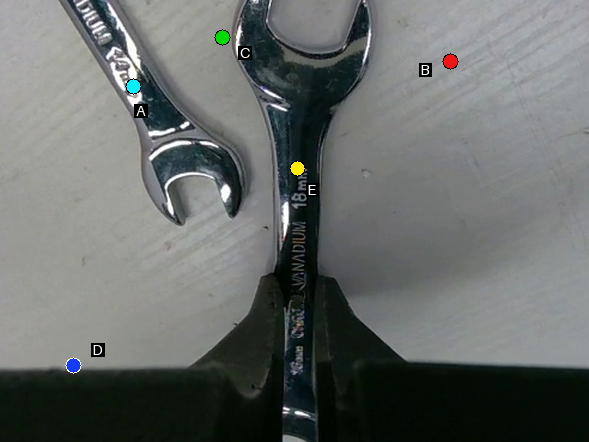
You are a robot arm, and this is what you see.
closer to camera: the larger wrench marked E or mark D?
The closer one is the larger wrench marked E.
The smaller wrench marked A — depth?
Roughly 12.2 centimeters from the viewpoint.
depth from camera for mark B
Roughly 11.5 centimeters.
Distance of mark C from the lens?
Estimated at 11.6 centimeters.
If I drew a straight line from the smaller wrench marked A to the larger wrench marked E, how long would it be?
4.7 centimeters or so.
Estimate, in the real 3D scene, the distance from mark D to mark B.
Close to 15.8 centimeters.
